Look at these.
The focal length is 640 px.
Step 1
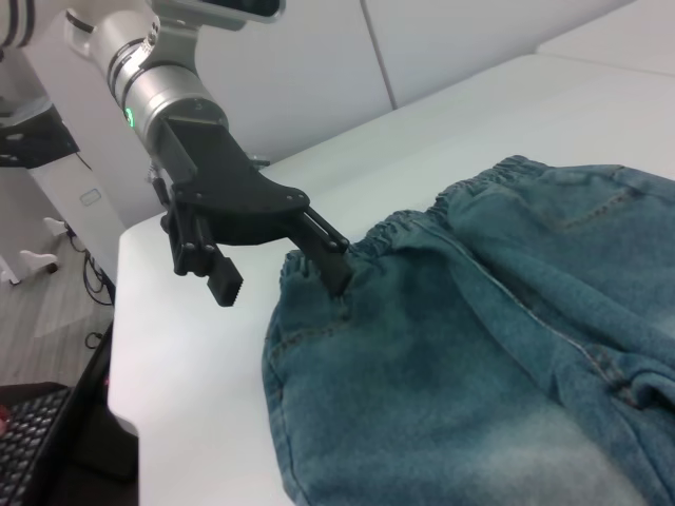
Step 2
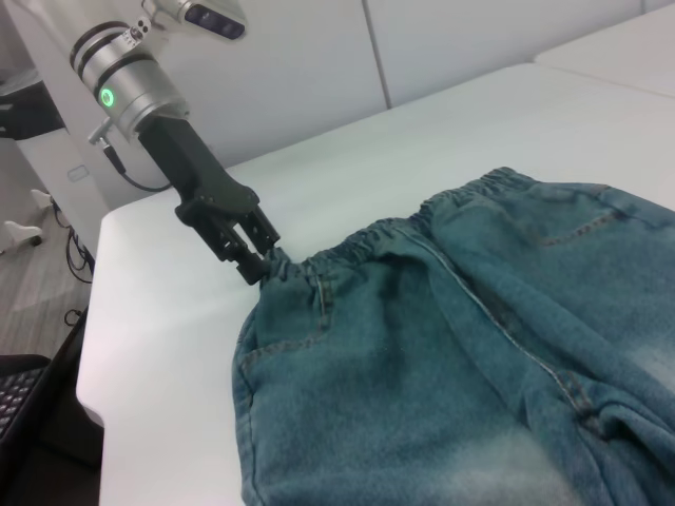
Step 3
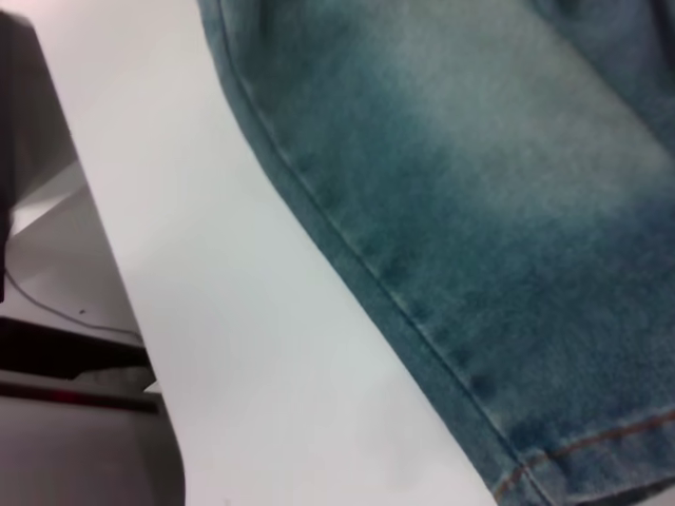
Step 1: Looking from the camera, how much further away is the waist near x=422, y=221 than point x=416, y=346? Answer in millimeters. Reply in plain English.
Close to 99 millimetres.
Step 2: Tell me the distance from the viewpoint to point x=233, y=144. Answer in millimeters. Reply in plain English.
Maybe 828 millimetres.
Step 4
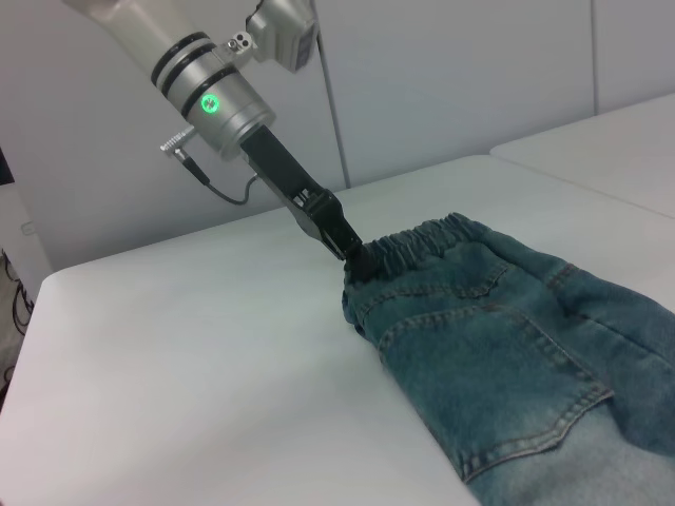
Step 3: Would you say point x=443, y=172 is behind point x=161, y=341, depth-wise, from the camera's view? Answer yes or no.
No
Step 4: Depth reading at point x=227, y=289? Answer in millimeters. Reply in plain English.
Looks like 640 millimetres.
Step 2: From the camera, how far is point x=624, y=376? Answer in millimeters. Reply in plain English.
Approximately 333 millimetres.
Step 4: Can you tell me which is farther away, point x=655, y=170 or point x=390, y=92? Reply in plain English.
Point x=390, y=92 is more distant.
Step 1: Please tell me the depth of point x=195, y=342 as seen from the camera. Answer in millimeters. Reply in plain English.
It's about 528 millimetres away.
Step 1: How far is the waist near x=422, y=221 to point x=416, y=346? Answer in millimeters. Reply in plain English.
About 132 millimetres.
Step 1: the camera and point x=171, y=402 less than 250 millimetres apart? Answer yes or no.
No
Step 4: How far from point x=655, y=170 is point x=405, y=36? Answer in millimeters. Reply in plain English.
approx 334 millimetres
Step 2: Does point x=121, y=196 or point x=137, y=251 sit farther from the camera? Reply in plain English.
point x=121, y=196
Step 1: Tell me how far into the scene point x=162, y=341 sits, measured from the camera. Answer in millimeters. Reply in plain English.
I'd estimate 546 millimetres.
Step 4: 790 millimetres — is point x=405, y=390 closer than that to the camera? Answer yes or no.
Yes
